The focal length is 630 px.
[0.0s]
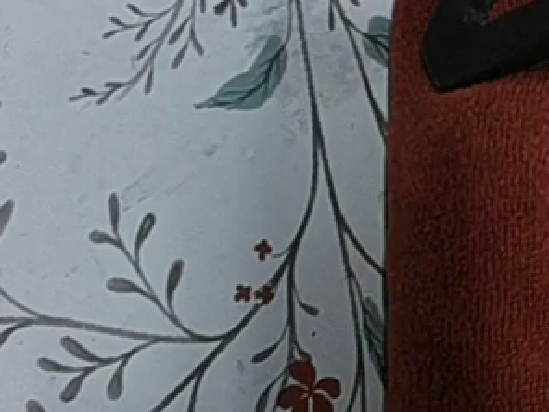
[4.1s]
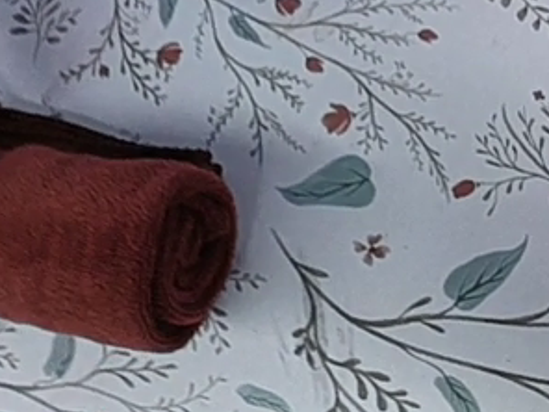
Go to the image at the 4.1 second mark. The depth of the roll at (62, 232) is 7 in.
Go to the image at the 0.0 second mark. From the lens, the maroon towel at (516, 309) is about 4 in away.
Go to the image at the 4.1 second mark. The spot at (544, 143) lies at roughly 8 in from the camera.
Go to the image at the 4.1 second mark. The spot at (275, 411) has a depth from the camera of 8 in.
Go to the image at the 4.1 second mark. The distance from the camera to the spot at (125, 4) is 10 in.
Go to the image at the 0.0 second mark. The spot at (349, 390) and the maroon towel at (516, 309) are 2 in apart.
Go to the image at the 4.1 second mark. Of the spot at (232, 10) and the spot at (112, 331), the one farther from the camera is the spot at (232, 10).
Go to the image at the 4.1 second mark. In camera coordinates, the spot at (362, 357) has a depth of 8 in.
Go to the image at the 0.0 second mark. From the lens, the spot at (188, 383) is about 5 in away.
